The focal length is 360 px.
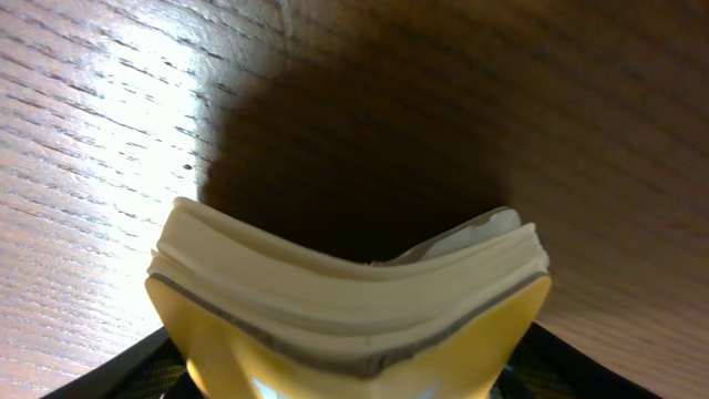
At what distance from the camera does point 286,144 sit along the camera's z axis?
69 millimetres

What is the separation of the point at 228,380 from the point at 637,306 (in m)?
0.106

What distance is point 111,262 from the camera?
8.5 centimetres

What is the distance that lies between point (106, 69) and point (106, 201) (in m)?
0.029

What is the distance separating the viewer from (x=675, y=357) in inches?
4.39

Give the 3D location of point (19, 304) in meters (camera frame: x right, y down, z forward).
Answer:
(-0.087, 0.028, 0.094)

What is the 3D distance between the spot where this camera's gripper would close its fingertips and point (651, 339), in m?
0.091

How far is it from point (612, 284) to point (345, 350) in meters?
0.073

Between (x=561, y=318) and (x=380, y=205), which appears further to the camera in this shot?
(x=561, y=318)

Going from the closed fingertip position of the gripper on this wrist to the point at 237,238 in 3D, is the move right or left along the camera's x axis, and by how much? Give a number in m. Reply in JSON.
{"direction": "left", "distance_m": 0.022}

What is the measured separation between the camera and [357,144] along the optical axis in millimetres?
69

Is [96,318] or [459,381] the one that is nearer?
[459,381]

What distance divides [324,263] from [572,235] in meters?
0.058

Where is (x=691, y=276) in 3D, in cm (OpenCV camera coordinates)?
(8.7, 2.0, 9.1)

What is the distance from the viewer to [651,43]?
5.9cm

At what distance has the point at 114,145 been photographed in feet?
0.225

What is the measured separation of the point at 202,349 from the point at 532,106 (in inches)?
3.05

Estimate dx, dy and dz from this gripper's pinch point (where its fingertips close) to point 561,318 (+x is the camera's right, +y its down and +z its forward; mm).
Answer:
(59, -1, 5)

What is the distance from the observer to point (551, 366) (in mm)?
64

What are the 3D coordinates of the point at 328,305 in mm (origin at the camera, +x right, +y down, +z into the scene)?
(-4, 21, 69)

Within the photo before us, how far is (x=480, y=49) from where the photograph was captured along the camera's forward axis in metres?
0.059

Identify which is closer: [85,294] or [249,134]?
[249,134]

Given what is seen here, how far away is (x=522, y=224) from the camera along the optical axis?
0.080 m

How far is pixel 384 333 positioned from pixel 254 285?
0.087ft
